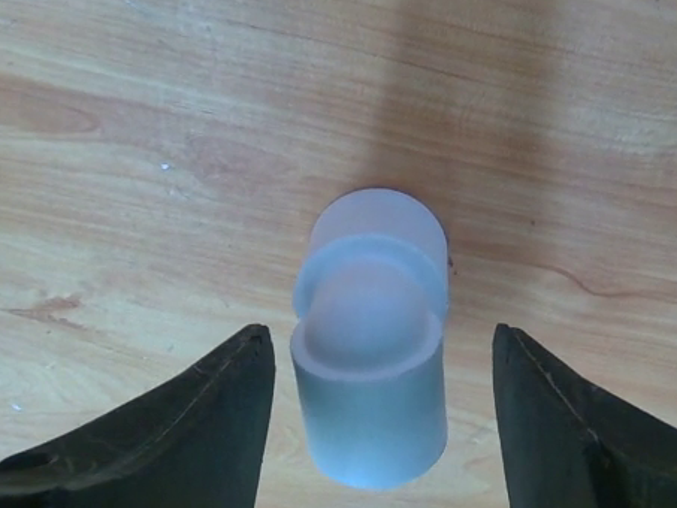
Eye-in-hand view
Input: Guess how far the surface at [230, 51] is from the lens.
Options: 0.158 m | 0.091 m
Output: 0.158 m
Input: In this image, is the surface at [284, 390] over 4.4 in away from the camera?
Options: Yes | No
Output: Yes
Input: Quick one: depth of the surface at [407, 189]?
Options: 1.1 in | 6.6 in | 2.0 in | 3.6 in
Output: 6.6 in
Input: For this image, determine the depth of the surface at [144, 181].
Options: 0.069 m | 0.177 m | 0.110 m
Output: 0.177 m
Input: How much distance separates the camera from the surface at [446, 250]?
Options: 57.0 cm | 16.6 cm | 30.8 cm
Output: 16.6 cm
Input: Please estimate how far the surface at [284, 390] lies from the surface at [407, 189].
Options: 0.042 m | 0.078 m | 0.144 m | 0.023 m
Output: 0.078 m
